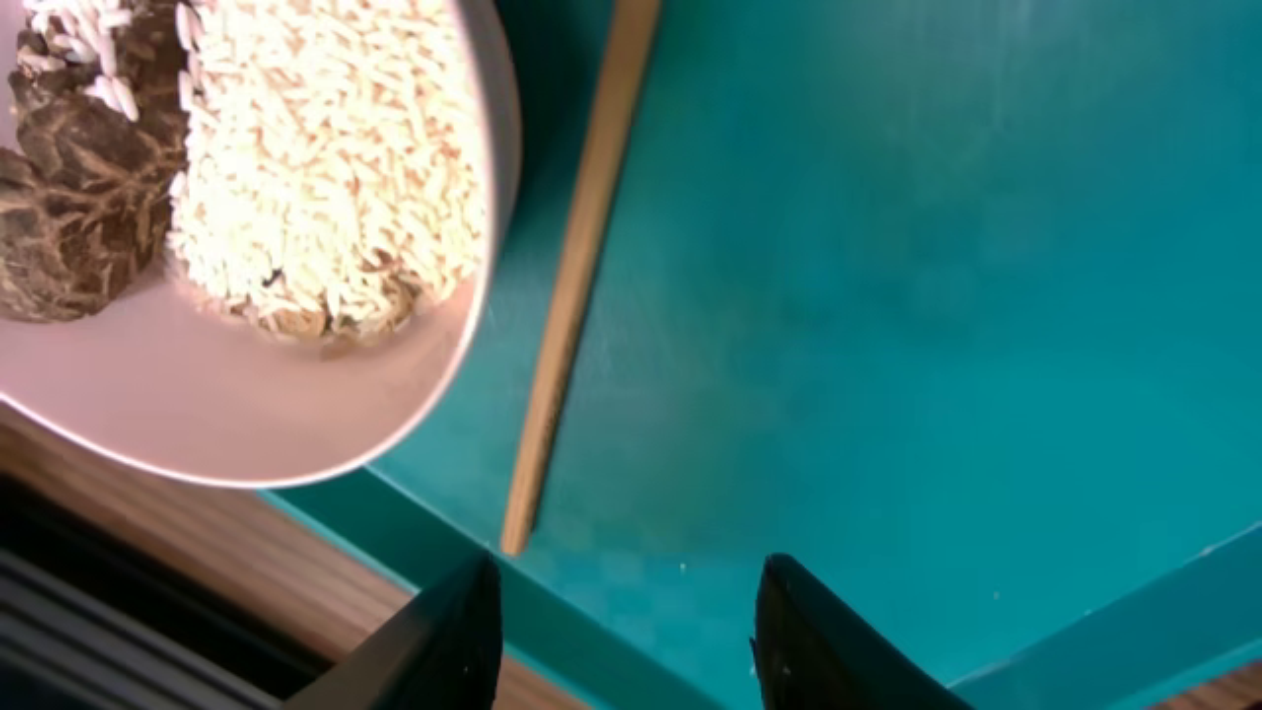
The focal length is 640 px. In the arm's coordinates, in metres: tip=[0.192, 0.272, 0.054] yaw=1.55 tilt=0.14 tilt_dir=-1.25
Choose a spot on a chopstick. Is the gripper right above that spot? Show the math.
Chopstick: at (527, 474)
Going straight down, the gripper lands at: (660, 392)
Gap right in the picture ≈ -0.032 m
Gap up in the picture ≈ -0.026 m
Picture right, in the arm's axes = (cos(yaw), sin(yaw)) = (cos(1.55), sin(1.55)) = (0.021, 1.000)
Picture up, in the arm's axes = (-sin(yaw), cos(yaw)) = (-1.000, 0.021)
Move = gap right * picture right + gap up * picture up = -0.032 * (0.021, 1.000) + (-0.026) * (-1.000, 0.021) = (0.025, -0.033) m
Target = tip + move = (0.192, 0.272) + (0.025, -0.033) = (0.217, 0.239) m
Distance to move = sqrt(0.025^2 + (-0.033)^2) = 0.041 m
Lined up (within 0.02 m)? 0.041 >= 0.02, so no
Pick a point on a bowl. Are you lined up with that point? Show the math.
Bowl: at (217, 407)
Going straight down, the gripper lands at: (660, 392)
Gap right in the picture ≈ -0.085 m
Gap up in the picture ≈ 0.007 m, after correcting for the viewing angle (in raw pixels, the point is below the landing spot)
Picture right, in the arm's axes = (cos(yaw), sin(yaw)) = (cos(1.55), sin(1.55)) = (0.021, 1.000)
Picture up, in the arm's axes = (-sin(yaw), cos(yaw)) = (-1.000, 0.021)
Move = gap right * picture right + gap up * picture up = -0.085 * (0.021, 1.000) + 0.007 * (-1.000, 0.021) = (-0.009, -0.085) m
Target = tip + move = (0.192, 0.272) + (-0.009, -0.085) = (0.183, 0.187) m
Distance to move = sqrt((-0.009)^2 + (-0.085)^2) = 0.085 m
Lined up (within 0.02 m)? 0.085 >= 0.02, so no
